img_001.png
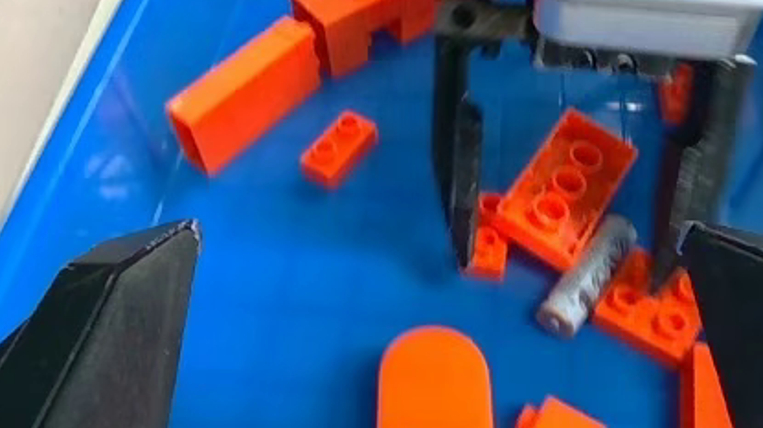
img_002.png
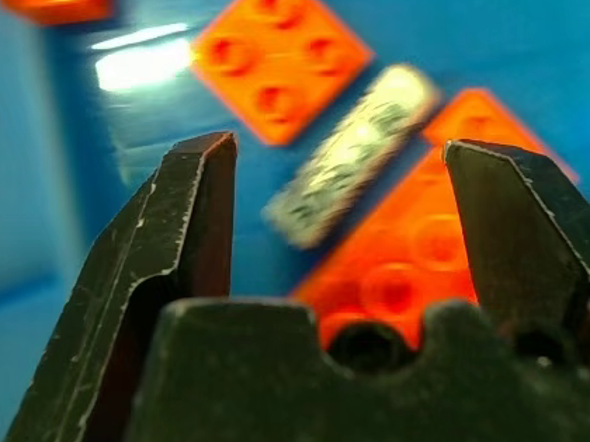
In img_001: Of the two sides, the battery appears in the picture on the right.
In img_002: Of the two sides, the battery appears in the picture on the right.
